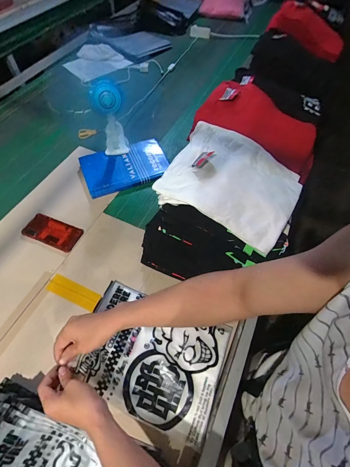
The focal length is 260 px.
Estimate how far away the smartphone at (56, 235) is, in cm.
75.7
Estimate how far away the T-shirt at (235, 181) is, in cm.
55.4
